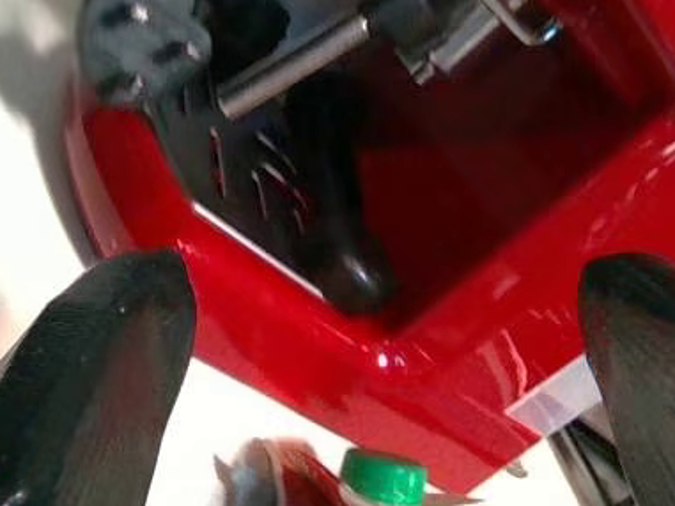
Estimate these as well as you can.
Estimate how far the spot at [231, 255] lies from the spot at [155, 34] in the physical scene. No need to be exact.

3 in.

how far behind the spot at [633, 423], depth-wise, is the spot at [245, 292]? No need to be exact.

7 in.

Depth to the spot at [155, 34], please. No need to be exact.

9 in.

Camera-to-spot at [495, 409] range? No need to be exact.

13 in.

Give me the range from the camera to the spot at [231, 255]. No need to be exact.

10 in.

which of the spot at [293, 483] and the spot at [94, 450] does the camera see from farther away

The spot at [293, 483].

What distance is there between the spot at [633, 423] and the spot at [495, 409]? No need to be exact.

10 in.

